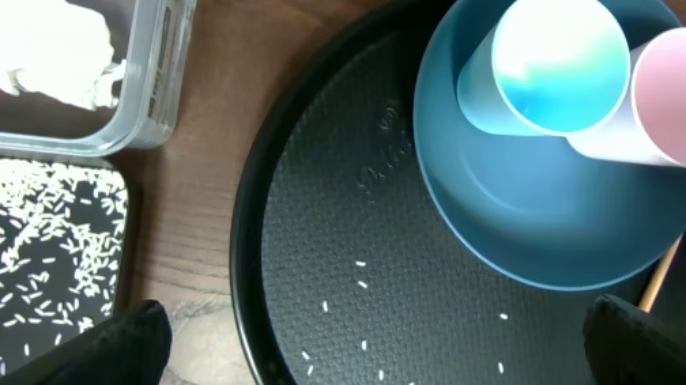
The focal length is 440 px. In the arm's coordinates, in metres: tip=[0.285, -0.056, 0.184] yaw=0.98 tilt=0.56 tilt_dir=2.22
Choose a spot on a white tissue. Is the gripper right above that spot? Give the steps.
White tissue: at (46, 49)
Going straight down, the gripper lands at: (317, 237)
Gap right in the picture ≈ -0.148 m
Gap up in the picture ≈ 0.102 m
Picture right, in the arm's axes = (cos(yaw), sin(yaw)) = (cos(0.98), sin(0.98)) = (0.557, 0.830)
Picture up, in the arm's axes = (-sin(yaw), cos(yaw)) = (-0.830, 0.557)
Move = gap right × picture right + gap up × picture up = -0.148 × (0.557, 0.830) + 0.102 × (-0.830, 0.557) = (-0.167, -0.066) m
Target = tip + move = (0.285, -0.056) + (-0.167, -0.066) = (0.118, -0.122) m
Distance to move = √((-0.167)² + (-0.066)²) = 0.180 m
Lined up (within 0.02 m)? 0.180 ≥ 0.02, so no
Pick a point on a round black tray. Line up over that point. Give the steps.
Round black tray: at (335, 210)
Going straight down, the gripper lands at: (317, 237)
Gap right in the picture ≈ 0.010 m
Gap up in the picture ≈ 0.017 m
Picture right, in the arm's axes = (cos(yaw), sin(yaw)) = (cos(0.98), sin(0.98)) = (0.557, 0.830)
Picture up, in the arm's axes = (-sin(yaw), cos(yaw)) = (-0.830, 0.557)
Move = gap right × picture right + gap up × picture up = 0.010 × (0.557, 0.830) + 0.017 × (-0.830, 0.557) = (-0.009, 0.018) m
Target = tip + move = (0.285, -0.056) + (-0.009, 0.018) = (0.276, -0.038) m
Distance to move = √((-0.009)² + 0.018²) = 0.02012 m
Lined up already (within 0.02 m)? 0.02012 ≥ 0.02, so no
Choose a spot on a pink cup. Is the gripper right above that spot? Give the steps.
Pink cup: at (677, 125)
Going straight down, the gripper lands at: (317, 237)
Gap right in the picture ≈ 0.182 m
Gap up in the picture ≈ 0.066 m
Picture right, in the arm's axes = (cos(yaw), sin(yaw)) = (cos(0.98), sin(0.98)) = (0.557, 0.830)
Picture up, in the arm's axes = (-sin(yaw), cos(yaw)) = (-0.830, 0.557)
Move = gap right × picture right + gap up × picture up = 0.182 × (0.557, 0.830) + 0.066 × (-0.830, 0.557) = (0.047, 0.188) m
Target = tip + move = (0.285, -0.056) + (0.047, 0.188) = (0.332, 0.132) m
Distance to move = √(0.047² + 0.188²) = 0.194 m
Lined up (within 0.02 m)? 0.194 ≥ 0.02, so no
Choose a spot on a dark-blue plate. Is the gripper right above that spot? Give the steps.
Dark-blue plate: at (568, 219)
Going straight down, the gripper lands at: (317, 237)
Gap right in the picture ≈ 0.169 m
Gap up in the picture ≈ 0.011 m
Picture right, in the arm's axes = (cos(yaw), sin(yaw)) = (cos(0.98), sin(0.98)) = (0.557, 0.830)
Picture up, in the arm's axes = (-sin(yaw), cos(yaw)) = (-0.830, 0.557)
Move = gap right × picture right + gap up × picture up = 0.169 × (0.557, 0.830) + 0.011 × (-0.830, 0.557) = (0.085, 0.146) m
Target = tip + move = (0.285, -0.056) + (0.085, 0.146) = (0.370, 0.090) m
Distance to move = √(0.085² + 0.146²) = 0.169 m
Lined up (within 0.02 m)? 0.169 ≥ 0.02, so no
